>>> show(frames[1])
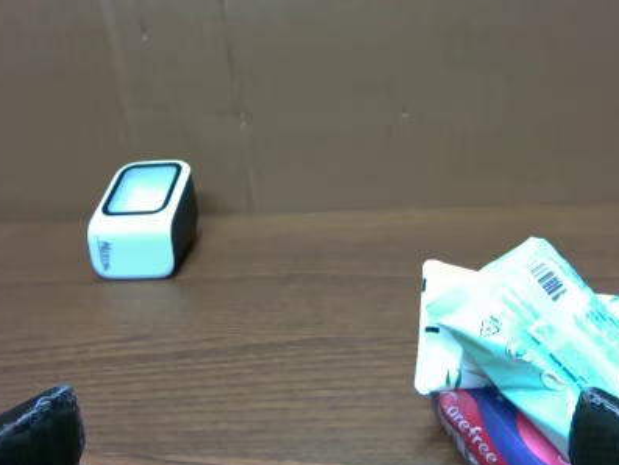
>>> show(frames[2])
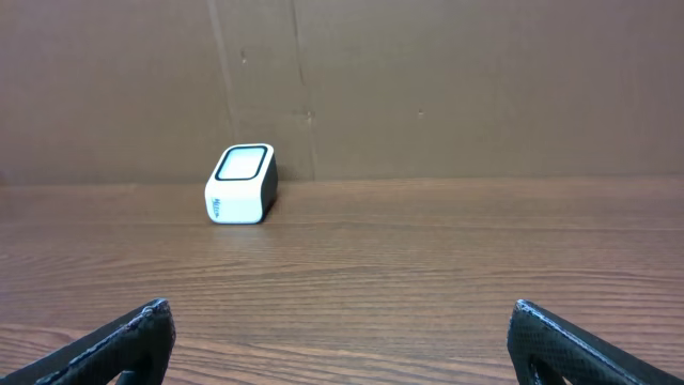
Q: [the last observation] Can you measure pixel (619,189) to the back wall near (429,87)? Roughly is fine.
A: ~0.32 meters
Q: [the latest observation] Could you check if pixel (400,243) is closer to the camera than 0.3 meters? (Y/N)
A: N.
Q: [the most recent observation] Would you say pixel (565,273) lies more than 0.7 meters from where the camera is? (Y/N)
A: N.
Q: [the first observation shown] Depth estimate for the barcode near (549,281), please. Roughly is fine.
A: Estimated at 0.26 meters.
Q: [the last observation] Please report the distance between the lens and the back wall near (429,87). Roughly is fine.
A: It's about 0.56 meters away.
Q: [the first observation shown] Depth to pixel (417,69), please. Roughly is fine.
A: 0.55 meters or so.
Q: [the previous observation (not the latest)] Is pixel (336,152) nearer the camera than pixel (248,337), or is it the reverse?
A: Closer: pixel (248,337)
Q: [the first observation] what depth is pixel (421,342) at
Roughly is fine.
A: The depth is 0.28 meters.
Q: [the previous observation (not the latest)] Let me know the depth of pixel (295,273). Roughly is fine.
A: Maybe 0.51 meters.
